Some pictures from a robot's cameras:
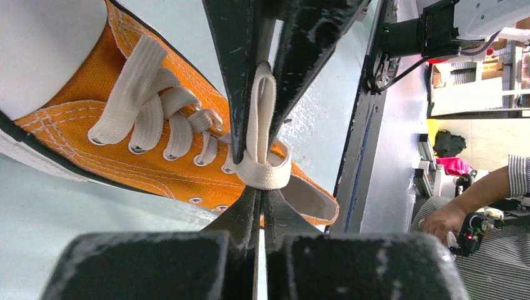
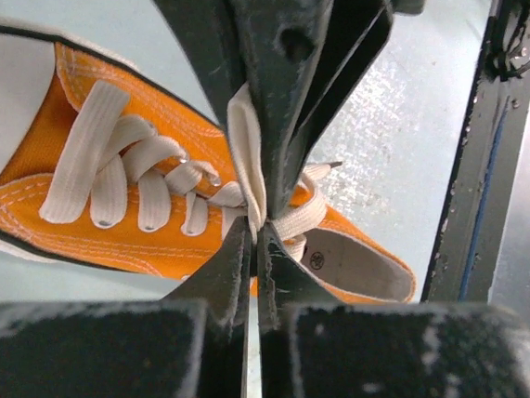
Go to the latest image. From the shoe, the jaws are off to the right as seen in the photo.
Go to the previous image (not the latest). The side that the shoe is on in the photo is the left.
